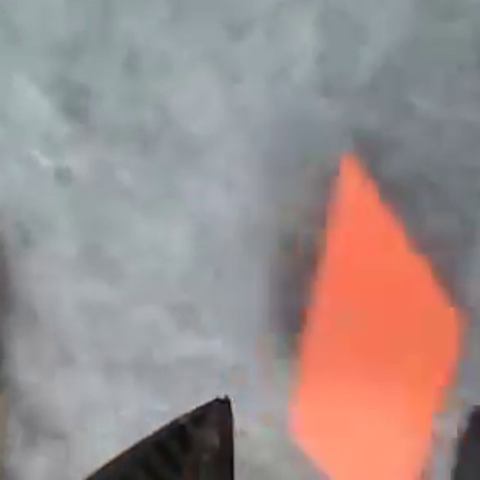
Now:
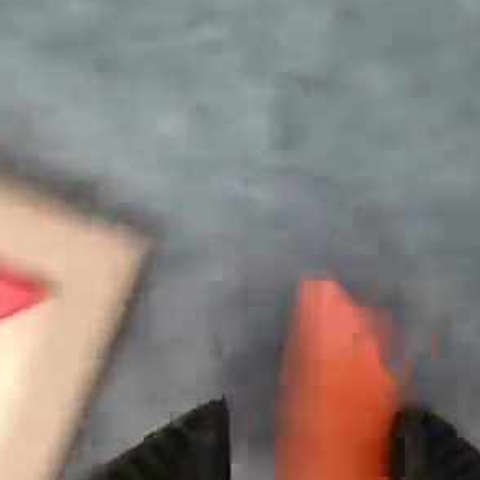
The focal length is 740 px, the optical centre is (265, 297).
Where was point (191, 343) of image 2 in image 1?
[63, 311]
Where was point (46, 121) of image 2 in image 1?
out of view
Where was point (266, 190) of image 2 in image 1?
[75, 159]
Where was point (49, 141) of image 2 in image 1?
out of view
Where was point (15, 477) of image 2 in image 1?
out of view
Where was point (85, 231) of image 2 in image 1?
out of view
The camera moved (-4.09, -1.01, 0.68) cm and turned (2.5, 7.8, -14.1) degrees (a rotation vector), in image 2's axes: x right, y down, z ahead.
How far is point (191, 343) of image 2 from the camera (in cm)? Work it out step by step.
Same point in image 1: (63, 311)
Lens distortion: small
With the camera's turn undone = (63, 311) rotated by (-2.5, -7.8, 14.1) degrees = (-50, 280)
Shift in x = -50 − 191 = -241 px
Pixels from centre = -50 − 265 = -315 px
Depth = (focal length × move right − pixels from centre × move ahead) / shift = (740 × (-4.09) − (-315) × 0.68) / (-241) = (-3026.6 − (-214.2)) / (-241) = -2812.4 / (-241) = 11.7 cm
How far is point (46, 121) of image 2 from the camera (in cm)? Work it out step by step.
Same point in image 1: out of view, so can't triangulate
Estimated depth ≈ 10.4 cm
